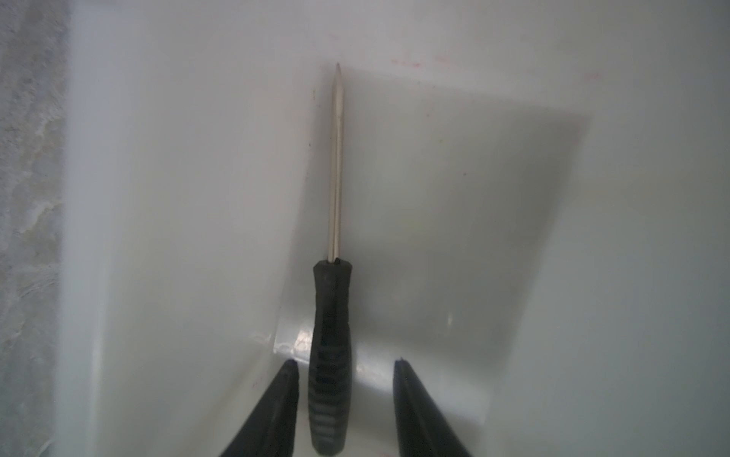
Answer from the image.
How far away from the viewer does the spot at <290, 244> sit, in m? 0.114 meters
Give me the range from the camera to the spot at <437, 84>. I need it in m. 0.095 meters
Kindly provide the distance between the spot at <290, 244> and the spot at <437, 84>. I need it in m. 0.084 meters
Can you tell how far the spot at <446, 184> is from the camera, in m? 0.101 meters
